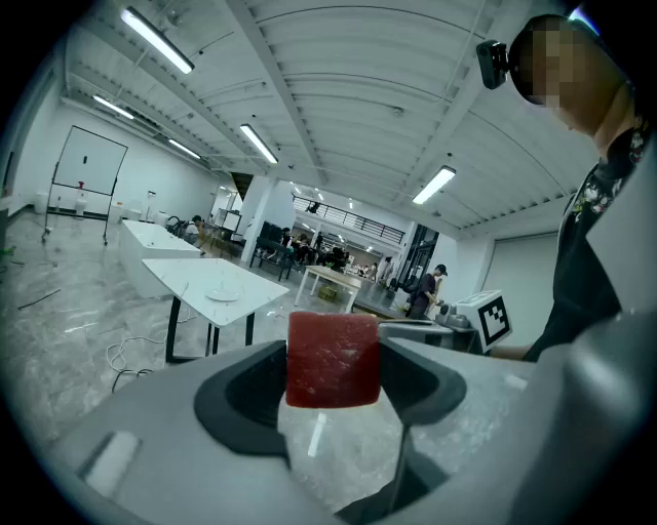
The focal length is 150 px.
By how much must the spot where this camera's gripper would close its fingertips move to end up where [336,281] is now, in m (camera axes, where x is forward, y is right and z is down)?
(2.411, 0.089, 0.256)

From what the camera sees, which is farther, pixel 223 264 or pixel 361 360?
pixel 223 264

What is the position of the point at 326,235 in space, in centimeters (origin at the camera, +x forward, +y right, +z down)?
(557.2, -12.1, -100.0)

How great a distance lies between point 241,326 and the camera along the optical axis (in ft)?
5.123

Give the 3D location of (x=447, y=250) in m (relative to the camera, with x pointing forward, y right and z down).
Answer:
(3.818, 3.340, -0.345)

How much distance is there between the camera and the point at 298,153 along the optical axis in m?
3.045

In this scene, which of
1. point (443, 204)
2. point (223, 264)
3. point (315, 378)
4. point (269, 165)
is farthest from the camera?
point (269, 165)

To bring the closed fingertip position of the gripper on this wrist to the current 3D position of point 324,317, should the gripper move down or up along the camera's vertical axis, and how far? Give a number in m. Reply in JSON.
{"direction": "up", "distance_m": 0.019}

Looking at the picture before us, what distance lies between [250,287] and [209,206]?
18.659ft

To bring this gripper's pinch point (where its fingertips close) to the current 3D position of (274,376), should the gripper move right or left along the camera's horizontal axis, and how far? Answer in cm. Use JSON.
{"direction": "left", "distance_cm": 3.8}

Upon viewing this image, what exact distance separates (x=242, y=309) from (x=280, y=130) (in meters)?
3.280

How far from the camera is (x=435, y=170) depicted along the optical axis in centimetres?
192.8

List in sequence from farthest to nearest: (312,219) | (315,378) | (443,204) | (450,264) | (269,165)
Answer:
1. (312,219)
2. (269,165)
3. (450,264)
4. (443,204)
5. (315,378)

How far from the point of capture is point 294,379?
0.249 ft

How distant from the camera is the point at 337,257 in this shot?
4887 mm

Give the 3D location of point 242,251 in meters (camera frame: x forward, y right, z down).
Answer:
(4.453, -2.728, -0.343)

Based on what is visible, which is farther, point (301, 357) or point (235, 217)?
point (235, 217)

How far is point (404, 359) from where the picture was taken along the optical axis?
0.211 ft

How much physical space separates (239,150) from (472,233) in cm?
592.7

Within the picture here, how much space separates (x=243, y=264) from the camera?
4032 millimetres

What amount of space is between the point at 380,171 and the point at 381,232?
2762mm

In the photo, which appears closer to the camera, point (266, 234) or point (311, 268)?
point (311, 268)

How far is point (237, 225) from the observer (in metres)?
3.595

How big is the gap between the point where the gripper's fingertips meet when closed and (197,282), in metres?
0.897

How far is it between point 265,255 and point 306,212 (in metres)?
2.150

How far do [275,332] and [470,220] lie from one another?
4.307 meters

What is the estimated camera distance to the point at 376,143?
1992 mm
